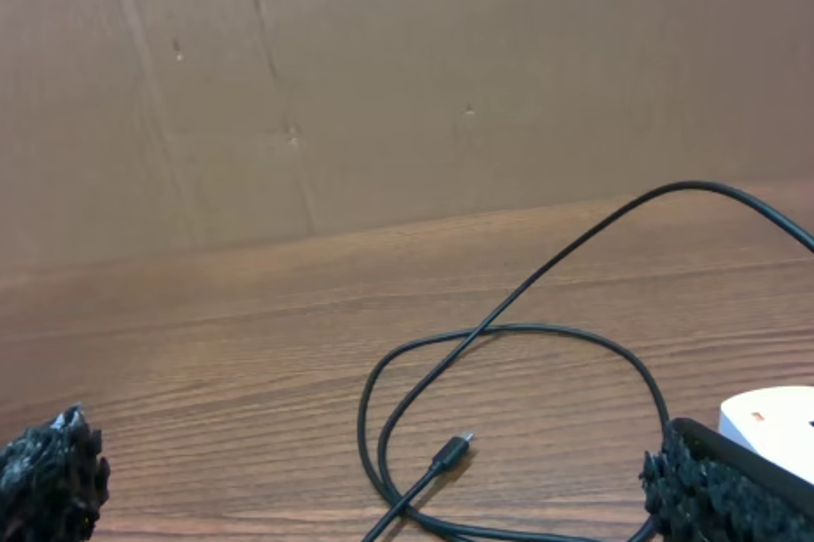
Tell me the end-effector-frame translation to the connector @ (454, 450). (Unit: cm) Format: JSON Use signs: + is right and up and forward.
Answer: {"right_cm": 3.7, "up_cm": -17.0, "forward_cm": 16.8}
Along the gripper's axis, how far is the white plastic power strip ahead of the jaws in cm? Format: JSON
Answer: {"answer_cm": 14.2}
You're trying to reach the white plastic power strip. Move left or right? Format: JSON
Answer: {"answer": "right"}
